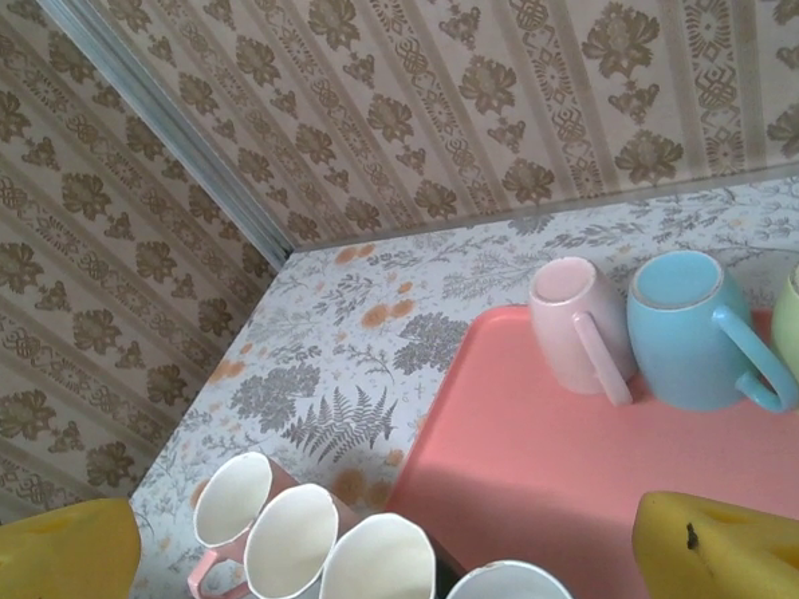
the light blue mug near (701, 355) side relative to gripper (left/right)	right
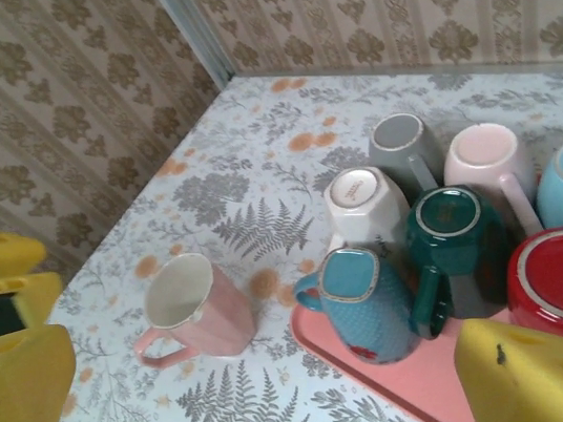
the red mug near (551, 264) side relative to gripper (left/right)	right
